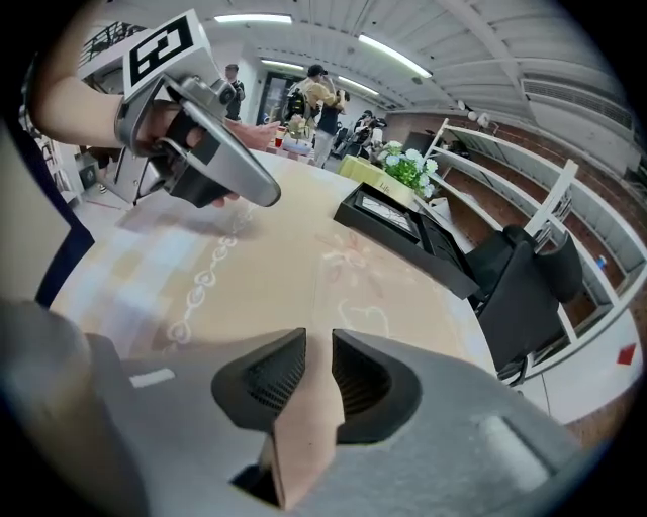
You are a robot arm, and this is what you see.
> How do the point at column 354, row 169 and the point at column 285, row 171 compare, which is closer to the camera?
The point at column 285, row 171, I think.
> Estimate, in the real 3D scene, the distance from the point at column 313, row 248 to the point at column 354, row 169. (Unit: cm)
approx 168.7cm
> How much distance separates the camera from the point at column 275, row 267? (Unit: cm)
It's roughly 15.3cm from the lens.
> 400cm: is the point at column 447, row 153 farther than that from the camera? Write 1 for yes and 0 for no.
0
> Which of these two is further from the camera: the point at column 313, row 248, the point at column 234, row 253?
That would be the point at column 313, row 248.
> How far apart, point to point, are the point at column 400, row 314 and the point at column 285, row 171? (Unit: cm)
That's roughly 39.1cm.
